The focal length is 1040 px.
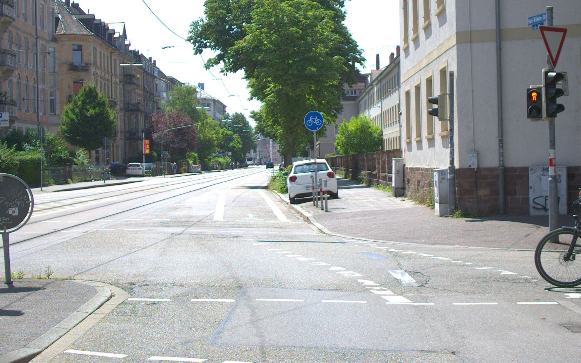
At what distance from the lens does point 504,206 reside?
2296 cm

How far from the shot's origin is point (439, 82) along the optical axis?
1124 inches

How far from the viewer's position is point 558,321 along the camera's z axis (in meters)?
10.1

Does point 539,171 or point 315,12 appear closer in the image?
point 539,171

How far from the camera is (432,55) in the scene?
29.0 m

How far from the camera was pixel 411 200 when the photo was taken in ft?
105

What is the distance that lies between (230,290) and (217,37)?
50307mm

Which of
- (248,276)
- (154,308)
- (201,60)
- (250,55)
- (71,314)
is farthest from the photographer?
(201,60)

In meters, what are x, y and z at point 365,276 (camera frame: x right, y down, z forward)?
(1.00, 1.27, 13.48)

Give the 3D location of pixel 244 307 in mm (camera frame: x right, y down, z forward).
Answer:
(-462, 1348, 10823)

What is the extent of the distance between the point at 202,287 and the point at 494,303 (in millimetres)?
3372

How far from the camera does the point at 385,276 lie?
1353 cm

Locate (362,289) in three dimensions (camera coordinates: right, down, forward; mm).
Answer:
(874, 1306, 12243)

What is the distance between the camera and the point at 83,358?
8.15 metres

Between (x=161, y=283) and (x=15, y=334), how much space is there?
11.7ft

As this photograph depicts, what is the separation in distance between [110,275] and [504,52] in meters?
12.5

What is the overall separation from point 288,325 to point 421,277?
4.29m

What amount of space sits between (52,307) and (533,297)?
533 cm

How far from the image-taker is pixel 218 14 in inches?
2403

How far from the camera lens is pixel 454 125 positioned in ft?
84.9

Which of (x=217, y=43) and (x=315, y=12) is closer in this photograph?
(x=315, y=12)

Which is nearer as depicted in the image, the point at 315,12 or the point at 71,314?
the point at 71,314

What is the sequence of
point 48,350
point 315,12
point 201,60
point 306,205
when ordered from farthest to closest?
point 201,60, point 315,12, point 306,205, point 48,350
